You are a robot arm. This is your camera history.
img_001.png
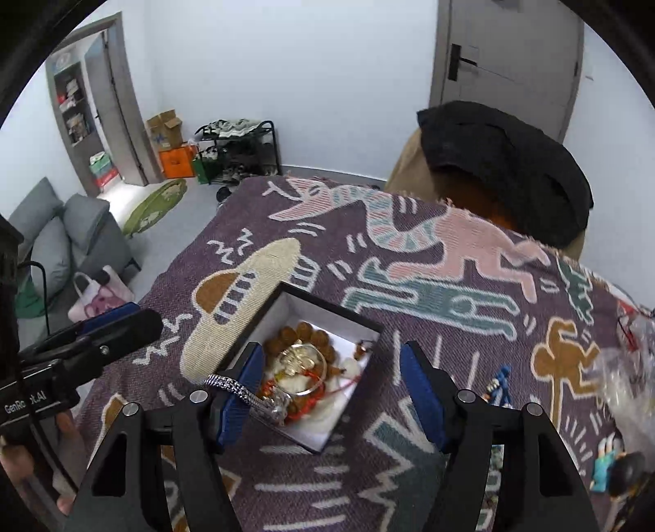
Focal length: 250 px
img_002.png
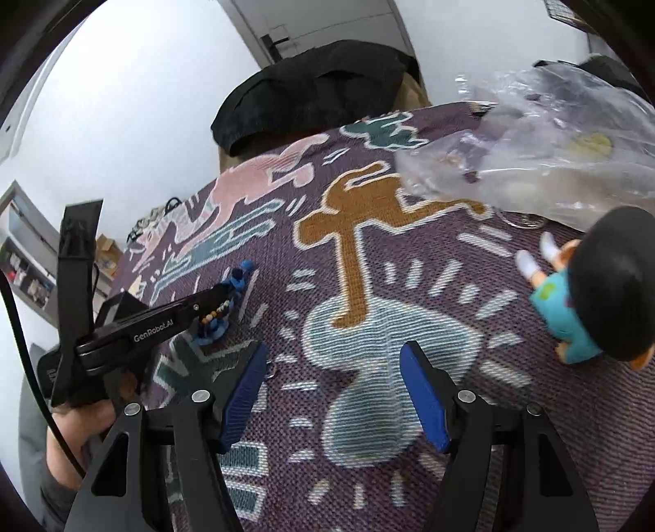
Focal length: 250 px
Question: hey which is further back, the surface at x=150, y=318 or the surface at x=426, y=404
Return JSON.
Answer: {"answer": "surface at x=150, y=318"}

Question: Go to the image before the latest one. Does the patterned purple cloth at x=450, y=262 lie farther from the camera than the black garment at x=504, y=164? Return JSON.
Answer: {"answer": false}

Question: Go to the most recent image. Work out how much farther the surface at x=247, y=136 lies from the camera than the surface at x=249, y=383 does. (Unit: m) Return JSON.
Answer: {"answer_m": 0.389}

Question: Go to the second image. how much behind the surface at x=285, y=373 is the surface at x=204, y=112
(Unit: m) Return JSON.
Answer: {"answer_m": 1.023}

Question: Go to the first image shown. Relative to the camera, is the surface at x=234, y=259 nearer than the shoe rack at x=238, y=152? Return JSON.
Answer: {"answer": true}

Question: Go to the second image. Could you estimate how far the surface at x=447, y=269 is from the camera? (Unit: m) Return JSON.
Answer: {"answer_m": 0.158}

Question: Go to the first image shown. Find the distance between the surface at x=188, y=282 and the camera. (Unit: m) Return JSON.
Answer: {"answer_m": 0.304}

